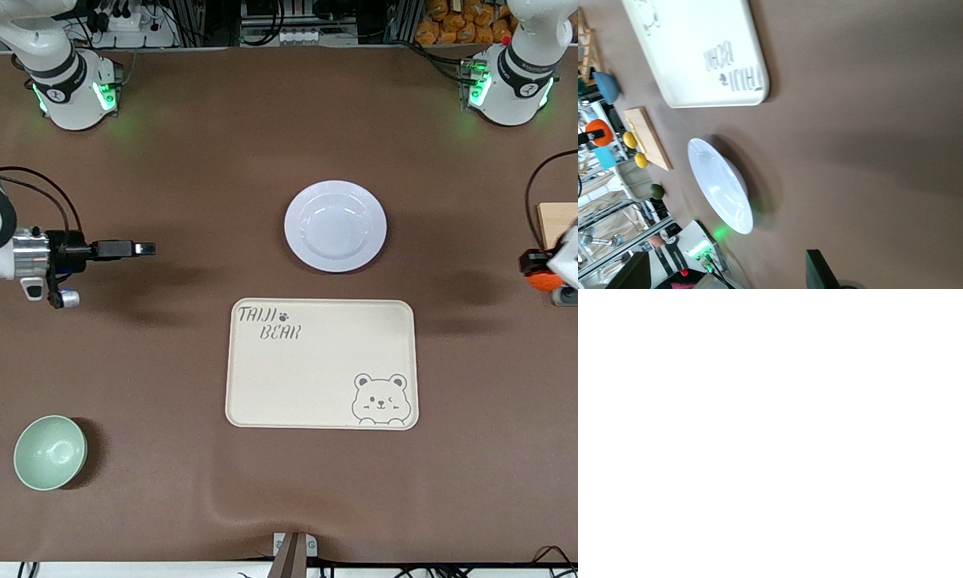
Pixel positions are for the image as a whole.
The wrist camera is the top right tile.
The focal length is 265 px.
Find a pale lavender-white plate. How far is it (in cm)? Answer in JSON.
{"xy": [720, 187], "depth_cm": 59.7}
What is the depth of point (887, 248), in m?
0.288
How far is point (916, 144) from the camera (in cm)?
21.0
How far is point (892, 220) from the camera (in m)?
0.265
